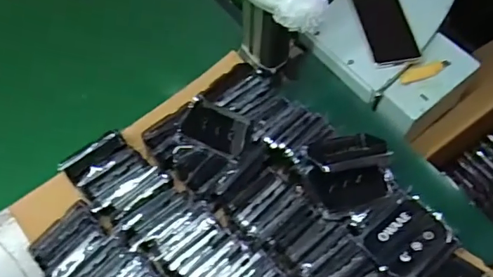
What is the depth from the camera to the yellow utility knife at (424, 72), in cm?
74.0
